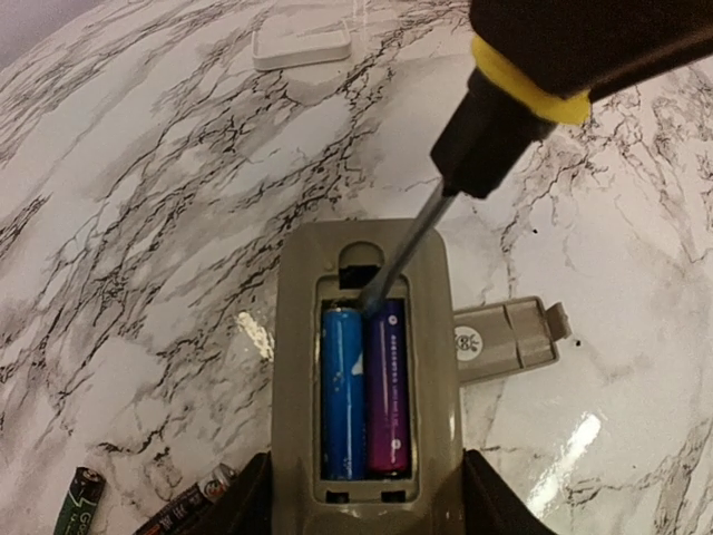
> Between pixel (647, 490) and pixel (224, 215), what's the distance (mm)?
185 mm
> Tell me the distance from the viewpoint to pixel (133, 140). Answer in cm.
16.1 cm
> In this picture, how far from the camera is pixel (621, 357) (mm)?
110 mm
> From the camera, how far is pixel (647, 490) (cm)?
8.8 cm
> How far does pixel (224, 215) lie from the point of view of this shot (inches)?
5.4 in
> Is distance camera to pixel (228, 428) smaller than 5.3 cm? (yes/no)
no
